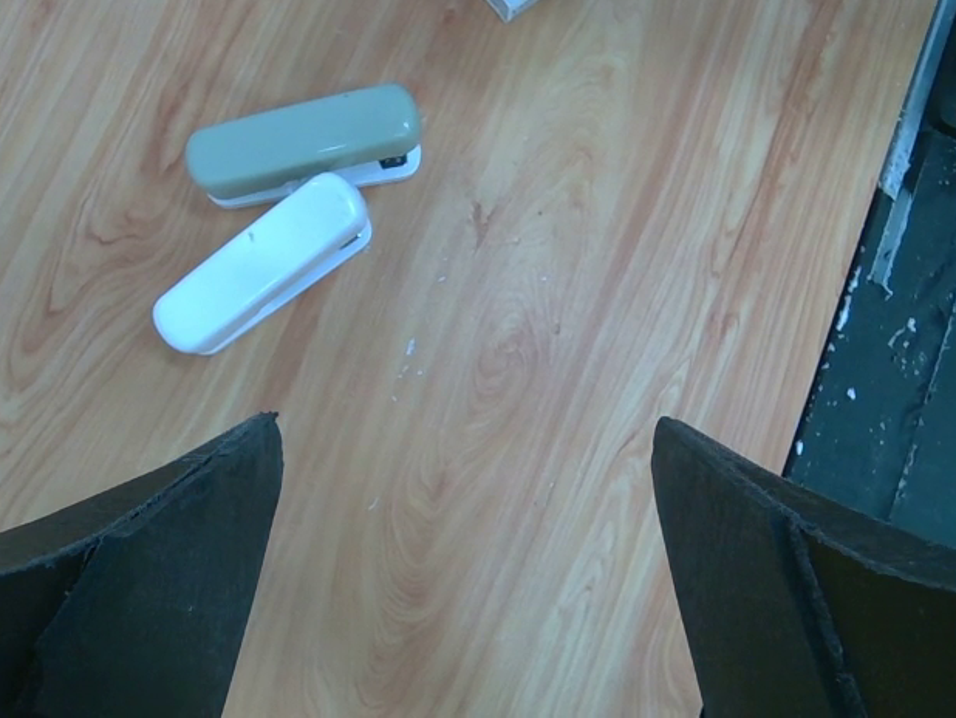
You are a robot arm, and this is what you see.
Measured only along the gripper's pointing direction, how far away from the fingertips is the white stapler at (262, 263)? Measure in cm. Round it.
around 13cm
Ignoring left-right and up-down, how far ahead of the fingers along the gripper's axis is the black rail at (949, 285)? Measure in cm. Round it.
around 19cm
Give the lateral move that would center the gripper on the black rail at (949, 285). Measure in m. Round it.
0.28m right
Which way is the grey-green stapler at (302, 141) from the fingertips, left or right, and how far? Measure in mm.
72mm left
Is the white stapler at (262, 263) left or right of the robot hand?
left
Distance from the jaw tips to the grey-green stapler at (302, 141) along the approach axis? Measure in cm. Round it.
around 17cm
